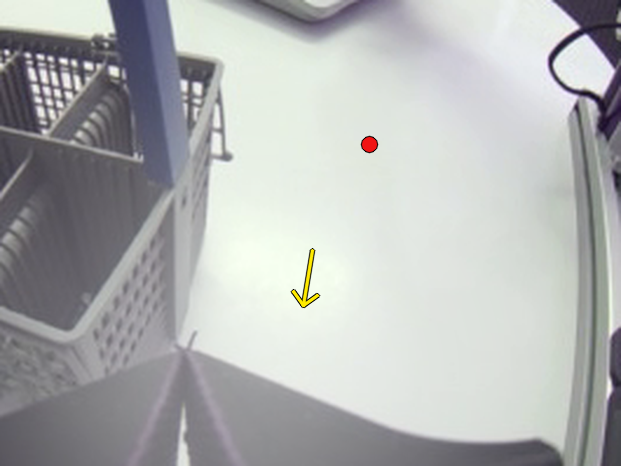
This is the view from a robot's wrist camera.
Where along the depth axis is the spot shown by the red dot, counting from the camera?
About 395 millimetres.
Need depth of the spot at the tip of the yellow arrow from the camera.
About 298 millimetres.
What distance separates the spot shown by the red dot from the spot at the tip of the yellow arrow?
About 152 millimetres.
